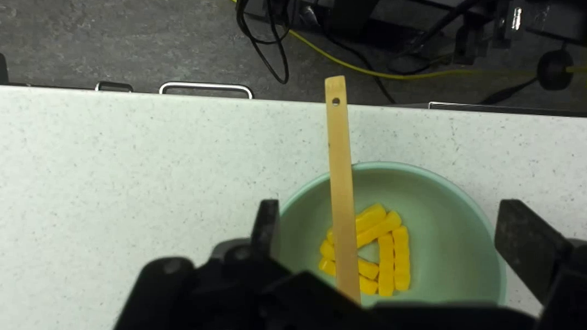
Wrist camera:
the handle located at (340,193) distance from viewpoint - 250 millimetres.
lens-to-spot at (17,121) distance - 353 millimetres.
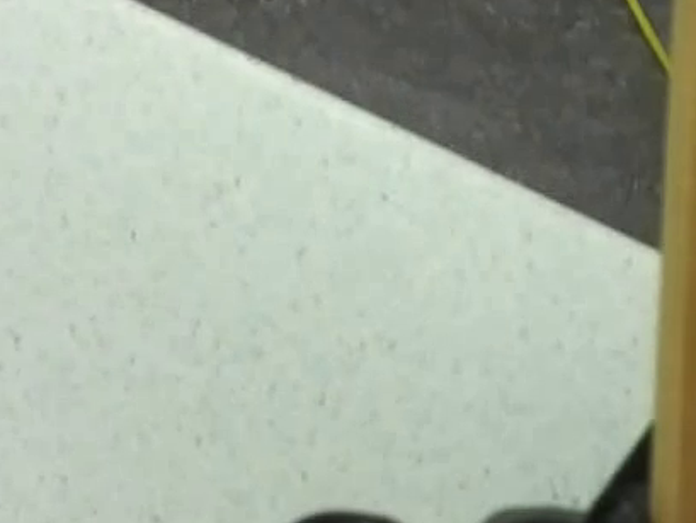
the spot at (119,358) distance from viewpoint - 381 millimetres.
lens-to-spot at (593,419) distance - 334 millimetres.
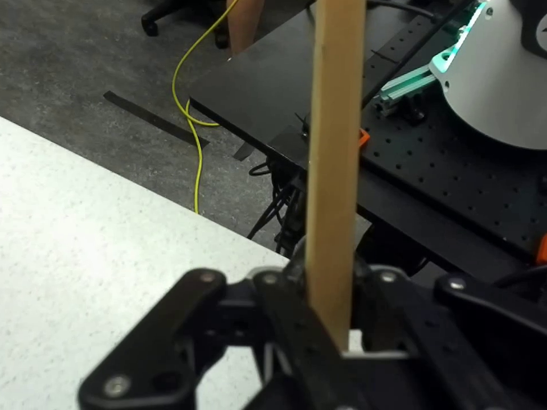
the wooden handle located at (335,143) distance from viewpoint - 136 millimetres.
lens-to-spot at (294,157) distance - 444 millimetres.
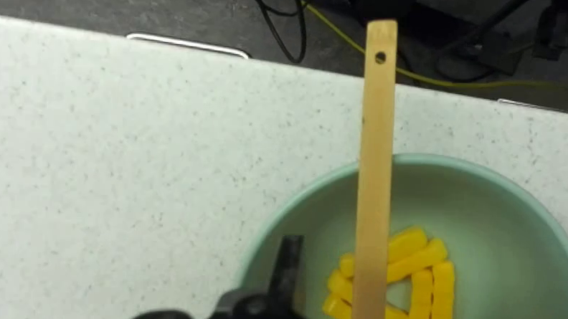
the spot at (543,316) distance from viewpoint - 245 millimetres.
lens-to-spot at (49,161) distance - 329 millimetres.
